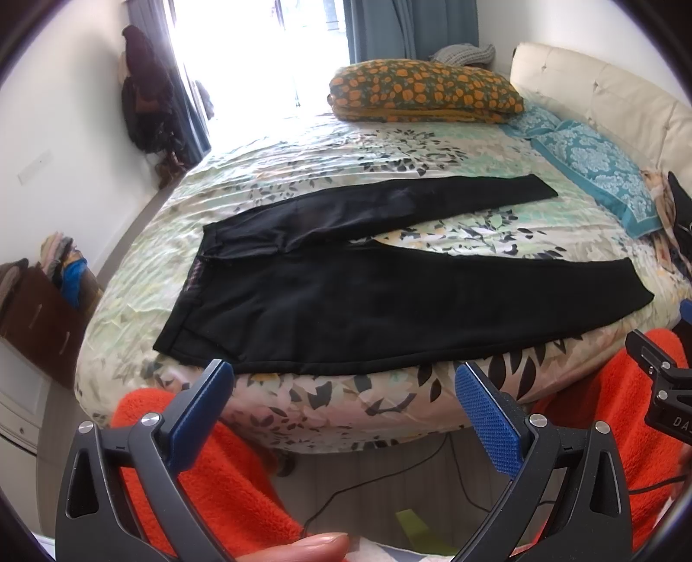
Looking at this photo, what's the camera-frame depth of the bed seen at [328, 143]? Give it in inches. approximately 34.7 inches
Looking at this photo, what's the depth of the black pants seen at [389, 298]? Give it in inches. approximately 14.3 inches
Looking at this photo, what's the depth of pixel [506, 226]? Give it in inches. approximately 18.7 inches
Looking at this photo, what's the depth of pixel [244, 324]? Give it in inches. approximately 13.9 inches
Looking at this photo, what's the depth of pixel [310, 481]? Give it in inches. approximately 22.4 inches
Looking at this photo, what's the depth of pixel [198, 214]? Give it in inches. approximately 25.5 inches
